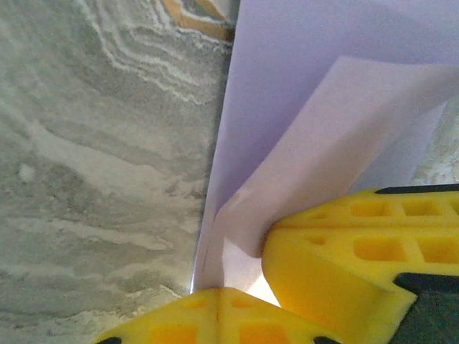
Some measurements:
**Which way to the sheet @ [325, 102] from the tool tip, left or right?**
right

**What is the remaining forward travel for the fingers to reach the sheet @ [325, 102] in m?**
0.012 m

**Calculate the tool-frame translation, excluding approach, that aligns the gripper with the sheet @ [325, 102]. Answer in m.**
right: 0.028 m; up: 0.058 m

